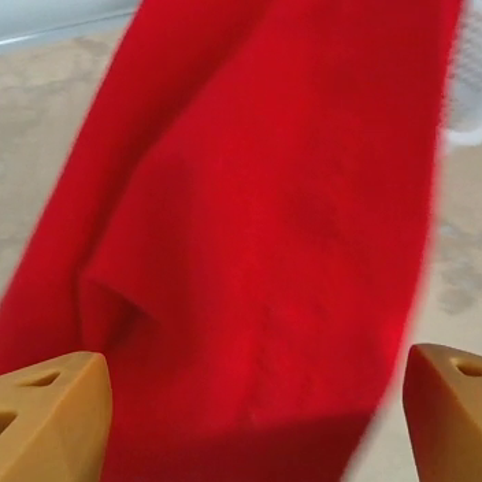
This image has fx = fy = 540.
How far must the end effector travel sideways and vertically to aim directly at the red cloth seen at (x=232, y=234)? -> left 3 mm, up 27 mm
